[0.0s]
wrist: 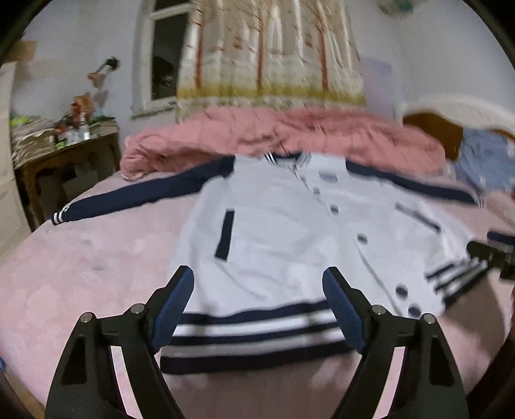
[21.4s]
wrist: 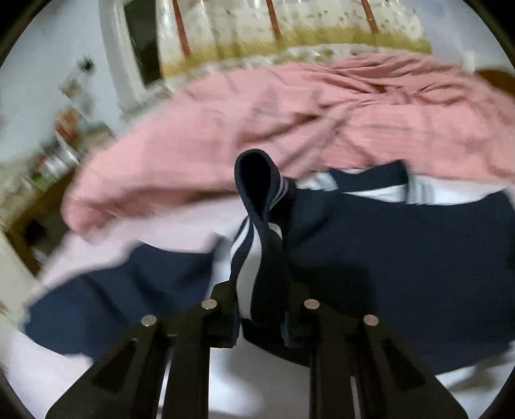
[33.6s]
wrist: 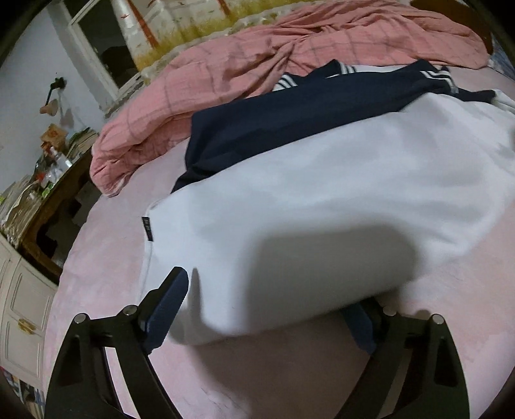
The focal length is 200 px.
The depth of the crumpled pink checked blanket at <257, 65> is 40 cm.
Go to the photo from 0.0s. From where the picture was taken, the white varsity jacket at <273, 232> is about 30 cm away.
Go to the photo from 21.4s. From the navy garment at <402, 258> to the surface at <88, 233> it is 60 cm.
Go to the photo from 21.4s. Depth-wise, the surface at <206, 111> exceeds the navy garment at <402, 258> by 16 cm.
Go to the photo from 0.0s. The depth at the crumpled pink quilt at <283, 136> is 79 cm.
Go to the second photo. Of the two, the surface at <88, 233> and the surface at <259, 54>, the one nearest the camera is the surface at <88, 233>.
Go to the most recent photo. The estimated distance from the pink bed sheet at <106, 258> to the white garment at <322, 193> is 31 cm.
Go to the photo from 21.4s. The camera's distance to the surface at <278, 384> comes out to 11 cm.
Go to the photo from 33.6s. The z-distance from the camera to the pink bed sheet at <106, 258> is 24 cm.
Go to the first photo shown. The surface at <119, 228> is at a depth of 32 cm.
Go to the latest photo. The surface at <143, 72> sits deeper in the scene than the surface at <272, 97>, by 46 cm.
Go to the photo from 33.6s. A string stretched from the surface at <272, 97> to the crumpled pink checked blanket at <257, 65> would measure 26 cm.
